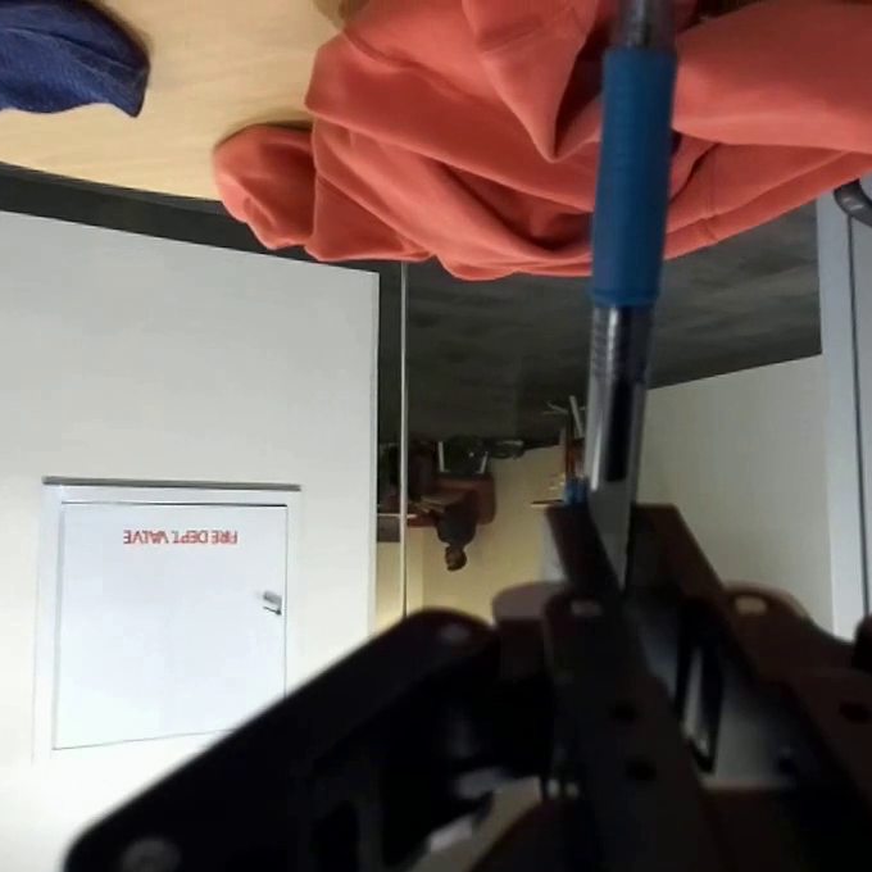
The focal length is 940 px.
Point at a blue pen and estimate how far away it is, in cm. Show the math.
Location: (639, 66)
Edge pixels: (591, 287), (658, 292)
Apparent size = √((658 - 591)² + (292 - 287)²) = 67 px
Real size ≈ 1.1 cm
Distance = focal length × real size / apparent size = 940 × 1.1 / 67 = 15.4 cm
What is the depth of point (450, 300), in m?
3.742
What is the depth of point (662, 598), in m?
0.144
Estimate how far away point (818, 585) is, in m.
4.260
